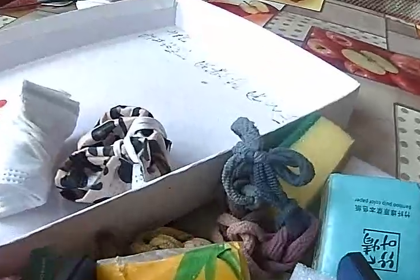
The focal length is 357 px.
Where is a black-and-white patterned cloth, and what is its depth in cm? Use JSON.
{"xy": [117, 157], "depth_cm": 16.9}
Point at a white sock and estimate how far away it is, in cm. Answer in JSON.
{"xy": [25, 151], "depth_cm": 16.9}
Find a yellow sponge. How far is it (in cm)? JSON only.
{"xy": [322, 146], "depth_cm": 17.8}
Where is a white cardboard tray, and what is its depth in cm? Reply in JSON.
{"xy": [105, 220], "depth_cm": 14.6}
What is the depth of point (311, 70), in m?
0.26
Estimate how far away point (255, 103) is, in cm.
27.6
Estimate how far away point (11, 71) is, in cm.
29.0
